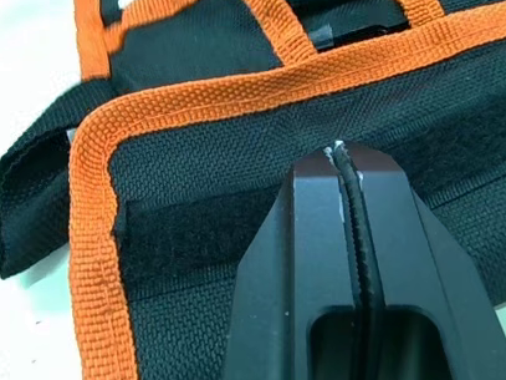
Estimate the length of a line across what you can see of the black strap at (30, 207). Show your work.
Physical size: about 5.3 cm
Edges: (6, 277), (71, 89)
Size in the image = sqrt((71 - 6)^2 + (277 - 89)^2) = 199 px
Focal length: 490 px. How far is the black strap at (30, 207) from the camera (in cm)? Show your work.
Depth = focal length * physical size / size in the image = 490 * 5.3 / 199 = 13.1 cm
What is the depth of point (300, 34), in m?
0.13
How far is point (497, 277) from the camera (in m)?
0.09
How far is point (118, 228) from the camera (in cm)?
10.5
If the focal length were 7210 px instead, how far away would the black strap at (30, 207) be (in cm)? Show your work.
Depth = focal length * physical size / size in the image = 7210 * 5.3 / 199 = 192.0 cm
